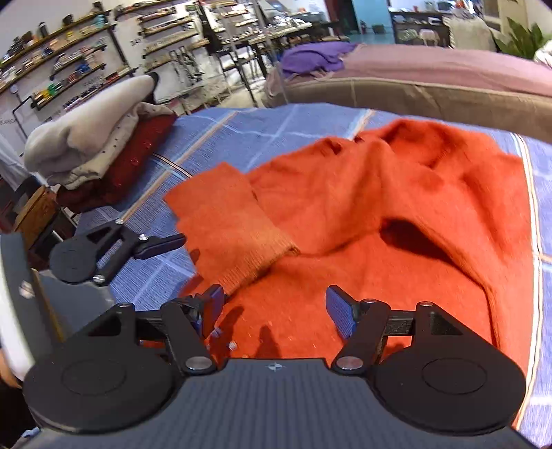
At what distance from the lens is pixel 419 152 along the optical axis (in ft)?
0.924

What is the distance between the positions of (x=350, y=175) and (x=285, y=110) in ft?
1.066

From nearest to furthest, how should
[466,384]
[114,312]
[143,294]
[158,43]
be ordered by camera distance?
[466,384], [114,312], [143,294], [158,43]

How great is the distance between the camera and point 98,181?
358 millimetres

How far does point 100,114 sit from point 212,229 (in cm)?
30.1

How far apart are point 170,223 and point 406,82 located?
73.7 centimetres

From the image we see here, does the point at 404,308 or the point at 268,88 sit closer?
the point at 404,308

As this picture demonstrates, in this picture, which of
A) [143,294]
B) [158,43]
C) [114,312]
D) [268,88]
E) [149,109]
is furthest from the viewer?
[158,43]

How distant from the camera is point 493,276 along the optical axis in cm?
16.9

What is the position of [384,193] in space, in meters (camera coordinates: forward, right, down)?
(0.236, 0.102, -0.033)

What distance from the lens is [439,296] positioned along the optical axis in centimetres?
18.6

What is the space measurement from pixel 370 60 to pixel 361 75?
12.2cm

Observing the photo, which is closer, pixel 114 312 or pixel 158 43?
pixel 114 312

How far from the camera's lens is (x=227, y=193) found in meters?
0.330

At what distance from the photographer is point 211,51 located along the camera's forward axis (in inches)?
112.17

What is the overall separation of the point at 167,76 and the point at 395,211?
3113mm

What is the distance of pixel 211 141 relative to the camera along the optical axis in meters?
0.498

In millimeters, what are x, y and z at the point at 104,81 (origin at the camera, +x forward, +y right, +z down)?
(1704, -1683, -1391)

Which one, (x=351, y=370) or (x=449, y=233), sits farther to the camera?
(x=449, y=233)

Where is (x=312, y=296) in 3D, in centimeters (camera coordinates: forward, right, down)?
(22.8, 2.9, 6.4)

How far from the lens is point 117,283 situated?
32.9cm

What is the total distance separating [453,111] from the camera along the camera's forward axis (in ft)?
1.890
